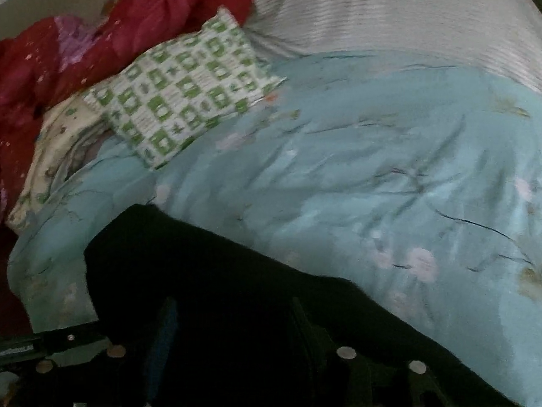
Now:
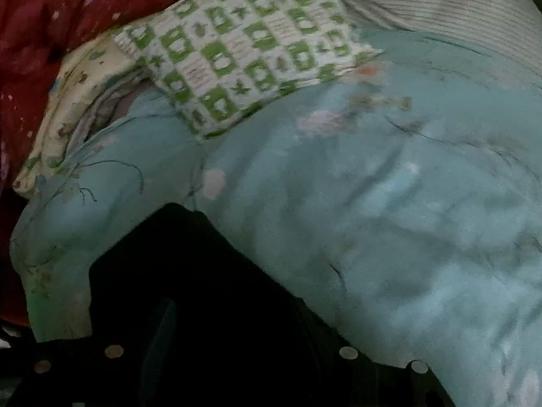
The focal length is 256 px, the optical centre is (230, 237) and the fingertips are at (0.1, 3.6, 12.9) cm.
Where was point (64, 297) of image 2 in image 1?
[60, 299]
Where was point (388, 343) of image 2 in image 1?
[278, 247]
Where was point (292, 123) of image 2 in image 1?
[213, 147]
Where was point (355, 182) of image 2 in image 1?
[252, 172]
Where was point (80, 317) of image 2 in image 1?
[75, 313]
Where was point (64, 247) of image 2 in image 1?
[57, 258]
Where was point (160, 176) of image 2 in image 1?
[126, 197]
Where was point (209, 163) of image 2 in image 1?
[159, 181]
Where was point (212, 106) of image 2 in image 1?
[158, 144]
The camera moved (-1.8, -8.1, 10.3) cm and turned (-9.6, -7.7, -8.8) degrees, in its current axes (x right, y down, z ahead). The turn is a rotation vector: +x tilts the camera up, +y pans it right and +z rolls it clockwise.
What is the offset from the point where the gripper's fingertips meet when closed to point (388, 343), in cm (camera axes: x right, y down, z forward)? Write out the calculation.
Same point in image 1: (278, 247)
Lens distortion: too large to triangulate
Estimated depth ≈ 11.8 cm
Right of the camera ≈ 9.1 cm
Down from the camera ≈ 6.1 cm
Offset = (right, down, depth) - fingertips = (9.1, 6.1, 11.8) - (0.1, 3.6, 12.9) = (9.0, 2.5, -1.1) cm
Between the fingers? no
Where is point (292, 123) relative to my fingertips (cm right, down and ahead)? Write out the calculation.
Same point in image 1: (213, 147)
Lens distortion: too large to triangulate
Estimated depth ≈ 25.2 cm
Right of the camera ≈ 6.7 cm
Down from the camera ≈ -12.3 cm
Offset = (right, down, depth) - fingertips = (6.7, -12.3, 25.2) - (0.1, 3.6, 12.9) = (6.6, -15.9, 12.3) cm
Between the fingers? no
